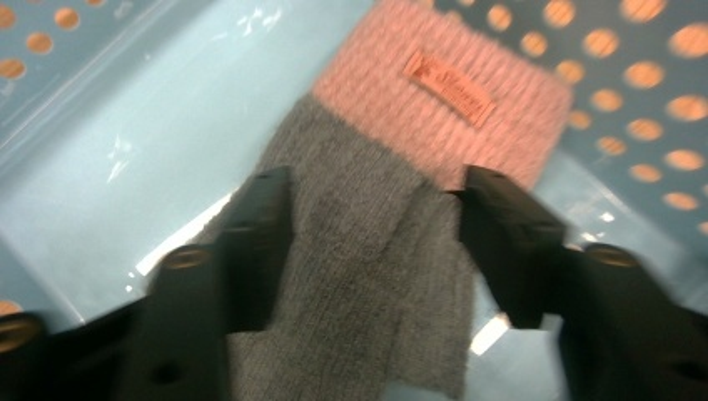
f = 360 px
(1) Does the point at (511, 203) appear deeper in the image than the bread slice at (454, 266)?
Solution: This image doesn't seem to have a bread slice in it.
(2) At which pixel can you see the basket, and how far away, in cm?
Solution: (126, 142), 16.3 cm
